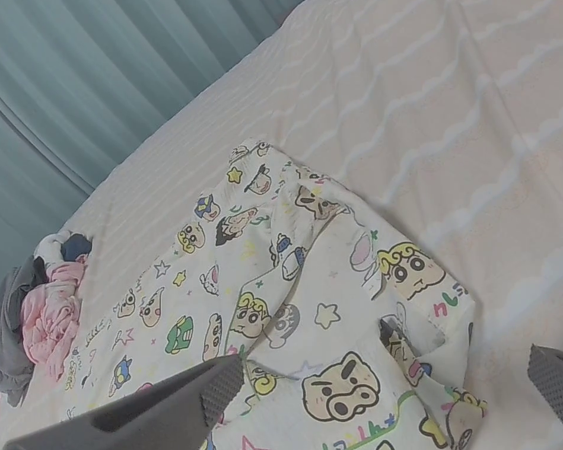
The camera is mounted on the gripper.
Q: In terms of depth, which comes first from the camera: the spot at column 525, row 294 or the spot at column 342, row 442?
A: The spot at column 525, row 294
Q: Let me know the depth of the spot at column 197, row 214. Answer in m.
A: 0.432 metres
Q: For this photo, is the spot at column 270, row 255 or the spot at column 543, row 249 closer to the camera?
A: The spot at column 543, row 249
